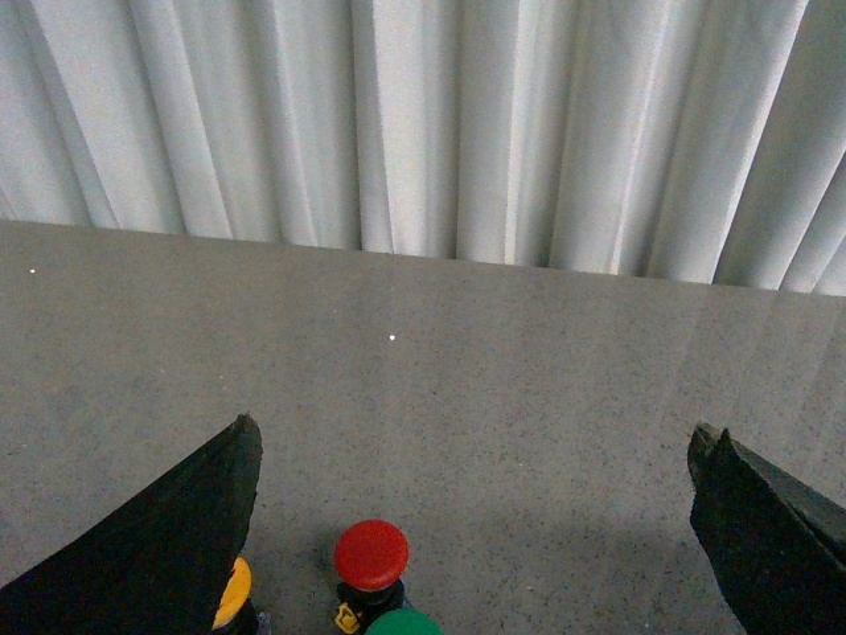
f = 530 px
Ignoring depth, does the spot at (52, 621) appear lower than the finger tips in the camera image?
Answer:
Yes
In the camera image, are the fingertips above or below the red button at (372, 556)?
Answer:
Above
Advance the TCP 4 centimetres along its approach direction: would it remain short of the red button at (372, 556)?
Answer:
Yes
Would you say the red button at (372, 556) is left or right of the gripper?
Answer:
Left
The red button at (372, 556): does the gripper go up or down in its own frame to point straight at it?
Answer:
Down
